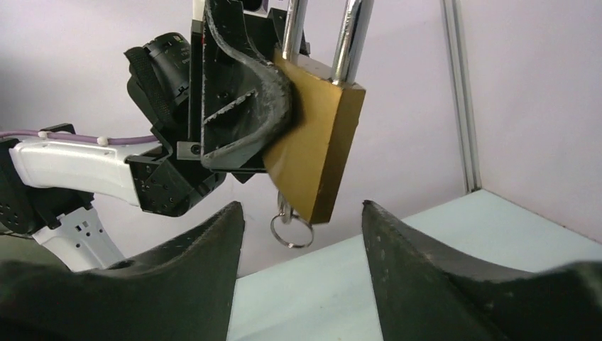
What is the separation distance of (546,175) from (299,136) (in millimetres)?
699

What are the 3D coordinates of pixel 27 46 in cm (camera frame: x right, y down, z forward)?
(-54.6, -24.8, 59.9)

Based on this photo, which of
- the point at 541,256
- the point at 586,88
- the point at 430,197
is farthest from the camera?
the point at 430,197

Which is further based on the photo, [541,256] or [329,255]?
[329,255]

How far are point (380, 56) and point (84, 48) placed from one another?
2.094 ft

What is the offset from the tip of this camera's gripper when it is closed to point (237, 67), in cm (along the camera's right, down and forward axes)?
(-3.4, -7.1, 0.9)

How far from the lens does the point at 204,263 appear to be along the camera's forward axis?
9.0 centimetres

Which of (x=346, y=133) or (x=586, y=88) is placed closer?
(x=346, y=133)

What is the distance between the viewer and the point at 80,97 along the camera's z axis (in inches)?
25.16

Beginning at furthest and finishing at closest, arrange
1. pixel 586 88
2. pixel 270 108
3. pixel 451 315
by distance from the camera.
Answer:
pixel 586 88
pixel 270 108
pixel 451 315

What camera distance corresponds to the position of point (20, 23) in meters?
0.59

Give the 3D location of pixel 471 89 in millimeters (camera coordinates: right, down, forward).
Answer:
(413, -201, 744)

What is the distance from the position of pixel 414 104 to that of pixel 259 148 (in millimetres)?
724

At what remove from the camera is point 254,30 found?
0.18 metres

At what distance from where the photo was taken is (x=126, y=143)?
1.047ft

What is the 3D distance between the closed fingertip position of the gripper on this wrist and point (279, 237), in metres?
0.68

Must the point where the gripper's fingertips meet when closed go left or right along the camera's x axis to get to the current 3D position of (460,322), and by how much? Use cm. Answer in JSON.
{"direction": "right", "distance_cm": 3.1}

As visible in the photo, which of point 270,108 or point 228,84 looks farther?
point 228,84

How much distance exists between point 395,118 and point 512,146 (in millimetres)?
266

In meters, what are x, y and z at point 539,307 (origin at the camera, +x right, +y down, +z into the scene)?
(0.033, 0.019, 0.042)

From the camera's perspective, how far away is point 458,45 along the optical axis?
2.374 feet

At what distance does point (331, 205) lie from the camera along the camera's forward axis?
106 millimetres

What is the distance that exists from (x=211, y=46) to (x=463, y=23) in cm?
73.6

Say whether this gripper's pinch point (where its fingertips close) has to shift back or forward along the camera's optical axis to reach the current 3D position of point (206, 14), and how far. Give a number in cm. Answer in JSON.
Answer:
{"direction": "forward", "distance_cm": 2.0}

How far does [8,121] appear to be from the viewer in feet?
2.07

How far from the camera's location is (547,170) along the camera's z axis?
60.0 centimetres

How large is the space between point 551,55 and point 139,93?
64.5cm
